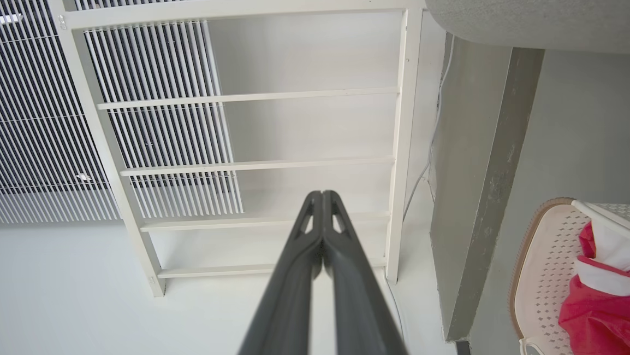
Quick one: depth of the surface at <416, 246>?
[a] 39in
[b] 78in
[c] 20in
a

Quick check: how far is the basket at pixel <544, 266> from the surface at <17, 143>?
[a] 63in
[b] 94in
a

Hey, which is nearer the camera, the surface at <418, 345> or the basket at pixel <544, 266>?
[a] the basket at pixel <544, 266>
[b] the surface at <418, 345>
a

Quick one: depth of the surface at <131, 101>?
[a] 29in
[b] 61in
a

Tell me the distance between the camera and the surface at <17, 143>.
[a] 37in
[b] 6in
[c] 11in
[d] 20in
a

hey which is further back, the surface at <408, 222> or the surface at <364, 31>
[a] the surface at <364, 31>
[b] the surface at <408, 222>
b

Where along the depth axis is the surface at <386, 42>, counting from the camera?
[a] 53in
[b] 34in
b

